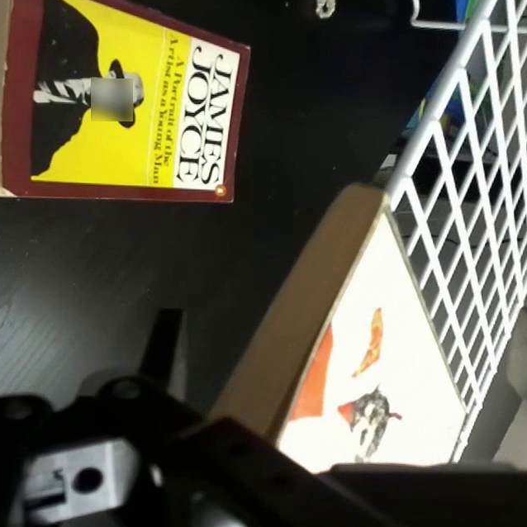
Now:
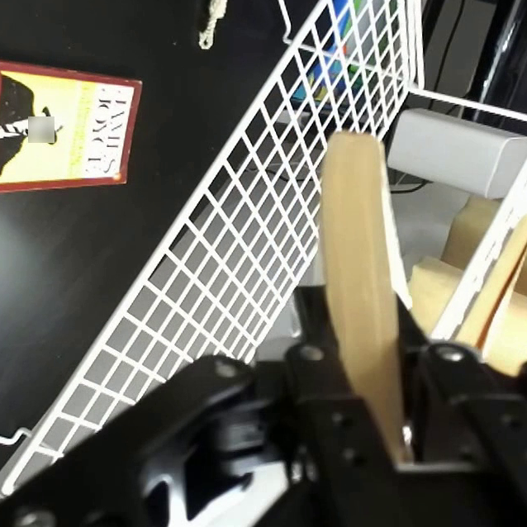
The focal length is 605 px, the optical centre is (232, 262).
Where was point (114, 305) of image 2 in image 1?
[219, 395]
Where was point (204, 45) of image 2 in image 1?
[323, 12]
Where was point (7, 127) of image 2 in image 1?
[56, 86]
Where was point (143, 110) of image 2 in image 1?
[251, 94]
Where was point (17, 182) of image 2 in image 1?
[74, 184]
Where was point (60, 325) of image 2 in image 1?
hidden
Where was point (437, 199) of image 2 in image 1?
out of view
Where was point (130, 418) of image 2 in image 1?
on the gripper
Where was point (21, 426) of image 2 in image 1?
out of view
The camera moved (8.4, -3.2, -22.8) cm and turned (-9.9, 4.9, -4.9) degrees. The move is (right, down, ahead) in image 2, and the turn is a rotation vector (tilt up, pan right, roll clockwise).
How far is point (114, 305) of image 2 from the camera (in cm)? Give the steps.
Match in image 1: (219, 395)
Lens distortion: small
Corrected for the turn = (219, 395) rotated by (9.9, -4.9, 4.9) degrees = (161, 285)
Shift in x = 161 - 114 = 47 px
Pixels from centre = 161 - 232 = -71 px
Depth = (focal length × move right - pixels from centre × move ahead) / shift = (605 × 8.4 - (-71) × (-22.8)) / 47 = (5082 - 1618.8) / 47 = 3463.2 / 47 = 73.7 cm
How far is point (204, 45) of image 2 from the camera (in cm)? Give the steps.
Match in image 1: (323, 12)
Lens distortion: small
Corrected for the turn = (323, 12) rotated by (9.9, -4.9, 4.9) degrees = (304, -110)
Shift in y = -110 - 45 = -155 px
Pixels from centre = -110 - 262 = -372 px
Depth = (focal length × move down - pixels from centre × move ahead) / shift = (605 × (-3.2) - (-372) × (-22.8)) / (-155) = (-1936 - 8481.6) / (-155) = -10417.6 / (-155) = 67.2 cm
